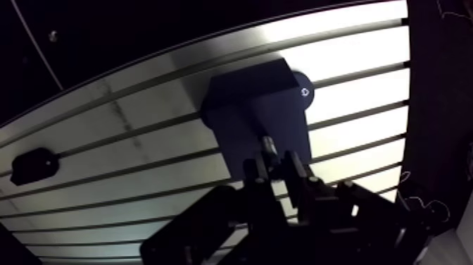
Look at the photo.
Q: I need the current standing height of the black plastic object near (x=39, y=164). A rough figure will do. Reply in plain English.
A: Its top is 0.03 meters up.
